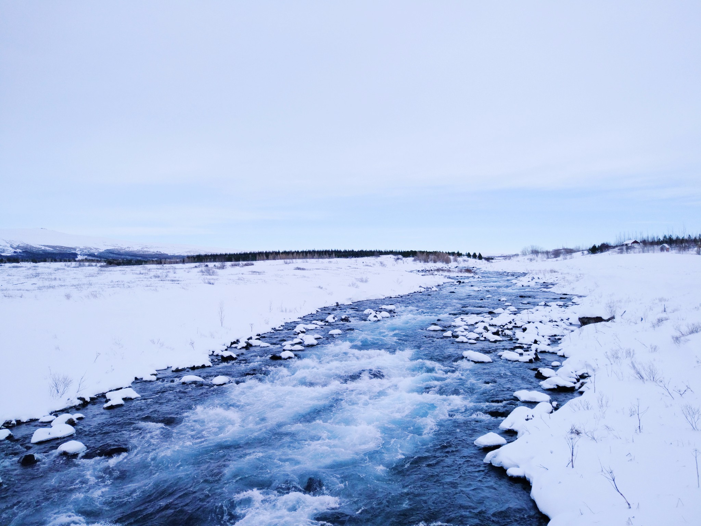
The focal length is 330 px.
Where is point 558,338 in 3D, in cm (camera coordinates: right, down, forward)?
(797, 289, 1271)

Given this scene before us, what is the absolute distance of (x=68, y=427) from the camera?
22.9 feet

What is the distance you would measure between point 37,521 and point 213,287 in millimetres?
18004

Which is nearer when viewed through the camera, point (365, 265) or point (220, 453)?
point (220, 453)

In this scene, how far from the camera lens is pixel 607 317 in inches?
502

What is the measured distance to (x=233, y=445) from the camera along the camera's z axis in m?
6.59

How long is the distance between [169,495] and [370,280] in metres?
27.6

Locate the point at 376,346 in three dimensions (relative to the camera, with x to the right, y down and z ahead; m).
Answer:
(0.98, 3.22, 12.79)

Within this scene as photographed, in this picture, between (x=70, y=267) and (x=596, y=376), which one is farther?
(x=70, y=267)

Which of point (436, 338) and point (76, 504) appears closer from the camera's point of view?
point (76, 504)

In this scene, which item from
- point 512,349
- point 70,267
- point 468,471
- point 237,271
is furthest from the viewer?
point 70,267

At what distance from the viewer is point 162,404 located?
830 centimetres

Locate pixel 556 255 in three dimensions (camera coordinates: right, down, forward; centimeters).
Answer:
(4721, -177, 7612)

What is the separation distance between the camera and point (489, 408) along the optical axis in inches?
301

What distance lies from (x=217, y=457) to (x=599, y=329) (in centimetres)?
1229

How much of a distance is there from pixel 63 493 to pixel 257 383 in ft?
15.4

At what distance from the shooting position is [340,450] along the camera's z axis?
6.38m

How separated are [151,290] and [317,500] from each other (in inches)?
724

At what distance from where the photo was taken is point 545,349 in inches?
450

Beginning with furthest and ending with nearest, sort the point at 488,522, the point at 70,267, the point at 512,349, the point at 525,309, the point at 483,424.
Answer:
the point at 70,267
the point at 525,309
the point at 512,349
the point at 483,424
the point at 488,522

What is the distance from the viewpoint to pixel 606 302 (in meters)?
15.5

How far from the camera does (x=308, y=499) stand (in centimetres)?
514

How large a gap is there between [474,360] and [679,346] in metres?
4.94
